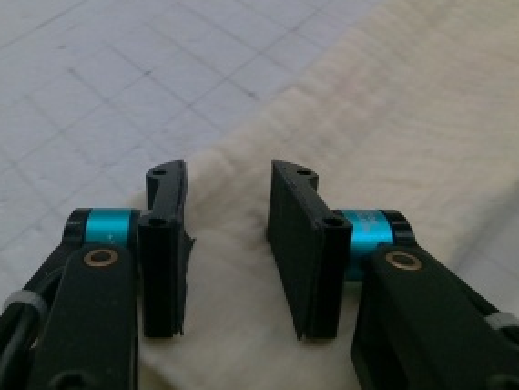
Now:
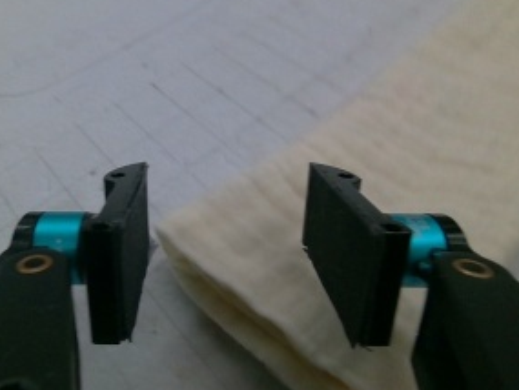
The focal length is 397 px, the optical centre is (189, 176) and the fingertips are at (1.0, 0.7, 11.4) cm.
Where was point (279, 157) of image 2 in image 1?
[212, 150]
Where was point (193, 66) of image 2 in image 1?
[119, 45]
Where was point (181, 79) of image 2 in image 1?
[103, 61]
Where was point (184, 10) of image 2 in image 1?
out of view
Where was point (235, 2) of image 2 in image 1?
out of view
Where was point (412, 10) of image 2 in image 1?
out of view
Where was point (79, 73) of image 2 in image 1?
out of view
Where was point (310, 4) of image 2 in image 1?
out of view
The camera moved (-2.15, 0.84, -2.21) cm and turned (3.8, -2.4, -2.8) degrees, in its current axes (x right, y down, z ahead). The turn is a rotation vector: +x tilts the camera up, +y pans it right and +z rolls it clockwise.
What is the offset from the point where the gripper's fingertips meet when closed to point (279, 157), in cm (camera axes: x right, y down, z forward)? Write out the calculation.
In image 1: (212, 150)
Lens distortion: small
Without the rotation = (212, 150) rotated by (-3.8, 2.4, 2.8) degrees = (229, 178)
Parallax in x = 229 − 279 = -50 px
Pixels from centre = 229 − 189 = 40 px
Depth = (focal length × move right − pixels from centre × move ahead) ÷ parallax = (397 × (-2.15) − 40 × (-2.21)) ÷ (-50) = (-853.55 − (-88.4)) ÷ (-50) = -765.15 ÷ (-50) = 15.3 cm
Right of the camera = (x − centre x) × depth ÷ focal length = (279 − 189) × 15.3 ÷ 397 = 3.5 cm
Down from the camera = (y − centre y) × depth ÷ focal length = (157 − 176) × 15.3 ÷ 397 = -0.7 cm
Offset = (right, down, depth) − fingertips = (3.5, -0.7, 15.3) − (1.0, 0.7, 11.4) = (2.5, -1.4, 3.9) cm
If I closed now, would that point be between the fingertips? no
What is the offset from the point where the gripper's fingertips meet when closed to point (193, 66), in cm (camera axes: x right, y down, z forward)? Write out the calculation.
In image 1: (119, 45)
Lens distortion: small
Without the rotation = (119, 45) rotated by (-3.8, 2.4, 2.8) degrees = (143, 72)
Parallax in x = 143 − 193 = -50 px
Pixels from centre = 143 − 189 = -46 px
Depth = (focal length × move right − pixels from centre × move ahead) ÷ parallax = (397 × (-2.15) − (-46) × (-2.21)) ÷ (-50) = (-853.55 − 101.66) ÷ (-50) = -955.21 ÷ (-50) = 19.1 cm
Right of the camera = (x − centre x) × depth ÷ focal length = (193 − 189) × 19.1 ÷ 397 = 0.2 cm
Down from the camera = (y − centre y) × depth ÷ focal length = (66 − 176) × 19.1 ÷ 397 = -5.3 cm
Offset = (right, down, depth) − fingertips = (0.2, -5.3, 19.1) − (1.0, 0.7, 11.4) = (-0.8, -6.0, 7.7) cm
If I closed now, would that point be between the fingertips? no
